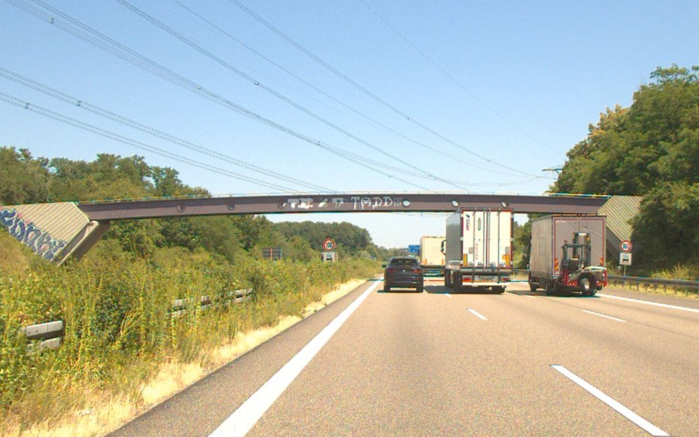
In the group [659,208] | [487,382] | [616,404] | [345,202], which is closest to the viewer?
[616,404]

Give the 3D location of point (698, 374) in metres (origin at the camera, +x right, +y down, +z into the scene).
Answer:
(4.80, 2.04, 13.22)

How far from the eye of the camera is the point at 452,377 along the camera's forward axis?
12.8 m

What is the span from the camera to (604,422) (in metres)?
9.29

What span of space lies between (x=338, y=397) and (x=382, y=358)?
4602 millimetres

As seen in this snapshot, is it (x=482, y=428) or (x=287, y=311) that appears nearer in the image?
(x=482, y=428)

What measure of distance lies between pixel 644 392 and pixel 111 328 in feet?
22.9

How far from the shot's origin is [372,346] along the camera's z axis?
1764 cm

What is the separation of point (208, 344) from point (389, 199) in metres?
63.9

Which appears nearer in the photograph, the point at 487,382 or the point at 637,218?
the point at 487,382

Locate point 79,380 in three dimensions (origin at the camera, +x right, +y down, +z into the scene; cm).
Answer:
(-274, 158, 1024)

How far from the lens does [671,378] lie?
41.6ft

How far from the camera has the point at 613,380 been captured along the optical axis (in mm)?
12422

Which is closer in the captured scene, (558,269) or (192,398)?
(192,398)

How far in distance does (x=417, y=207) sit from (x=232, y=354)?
64.2 meters

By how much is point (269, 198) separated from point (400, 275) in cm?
3421

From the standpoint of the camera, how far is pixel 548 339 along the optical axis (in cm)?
1929

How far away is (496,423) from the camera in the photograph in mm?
9130

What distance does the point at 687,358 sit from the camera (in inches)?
604

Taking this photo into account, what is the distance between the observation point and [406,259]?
4788 centimetres

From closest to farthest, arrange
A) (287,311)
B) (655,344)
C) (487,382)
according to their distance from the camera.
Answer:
(487,382) < (655,344) < (287,311)

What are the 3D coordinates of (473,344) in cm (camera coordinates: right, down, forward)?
(228, 221, 1795)

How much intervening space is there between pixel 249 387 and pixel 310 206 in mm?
68111
